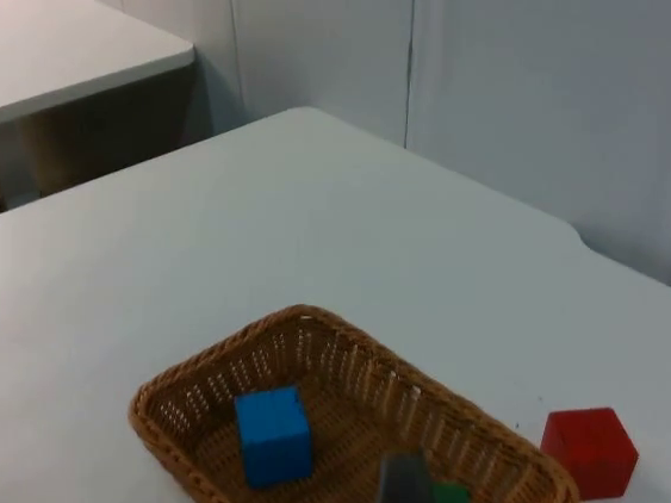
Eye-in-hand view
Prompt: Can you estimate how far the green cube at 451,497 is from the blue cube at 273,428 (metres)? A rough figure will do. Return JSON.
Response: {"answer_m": 0.13}

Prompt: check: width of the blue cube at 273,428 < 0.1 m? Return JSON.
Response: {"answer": true}

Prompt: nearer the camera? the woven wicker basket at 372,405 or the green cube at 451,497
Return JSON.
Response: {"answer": "green cube"}

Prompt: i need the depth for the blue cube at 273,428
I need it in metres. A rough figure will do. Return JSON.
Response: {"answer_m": 0.53}

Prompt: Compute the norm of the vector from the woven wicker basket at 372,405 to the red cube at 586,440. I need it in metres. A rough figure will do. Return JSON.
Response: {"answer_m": 0.17}

